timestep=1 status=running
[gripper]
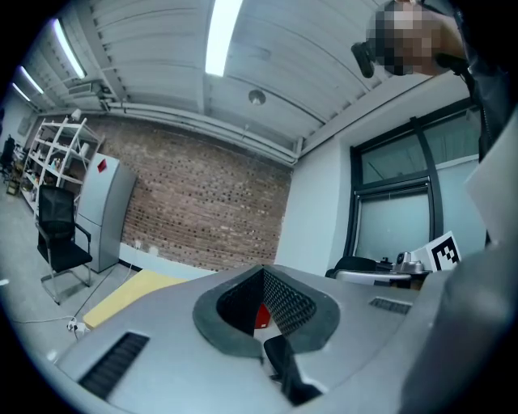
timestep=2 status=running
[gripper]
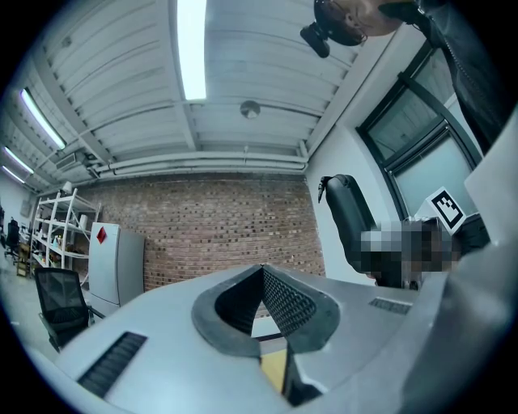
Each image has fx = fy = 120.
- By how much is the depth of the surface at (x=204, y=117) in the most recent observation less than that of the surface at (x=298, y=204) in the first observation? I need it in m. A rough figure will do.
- 0.6 m
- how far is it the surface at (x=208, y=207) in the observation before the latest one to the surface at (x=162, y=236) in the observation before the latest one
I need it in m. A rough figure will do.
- 0.8 m
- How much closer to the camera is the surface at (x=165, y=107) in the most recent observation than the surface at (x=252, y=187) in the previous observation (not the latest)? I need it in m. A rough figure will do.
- 1.0 m
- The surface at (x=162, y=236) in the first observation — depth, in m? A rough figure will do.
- 1.5 m
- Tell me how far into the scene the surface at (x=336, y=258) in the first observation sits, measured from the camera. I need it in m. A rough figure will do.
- 1.1 m
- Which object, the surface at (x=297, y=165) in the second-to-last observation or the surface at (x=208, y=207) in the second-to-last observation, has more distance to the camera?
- the surface at (x=297, y=165) in the second-to-last observation
